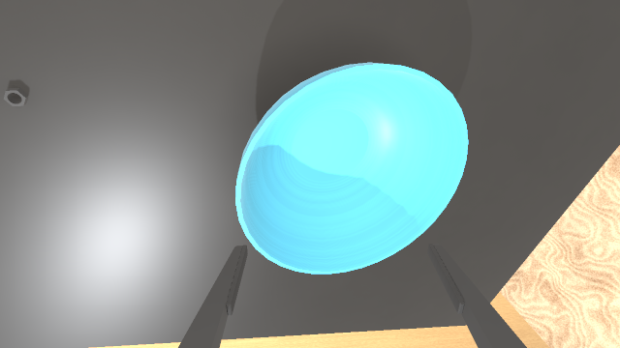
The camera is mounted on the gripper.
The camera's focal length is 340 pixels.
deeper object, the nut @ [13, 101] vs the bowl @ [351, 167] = bowl
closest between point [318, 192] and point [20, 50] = point [20, 50]
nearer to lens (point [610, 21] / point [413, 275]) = point [610, 21]
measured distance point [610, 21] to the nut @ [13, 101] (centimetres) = 46.0
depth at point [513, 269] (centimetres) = 48.2
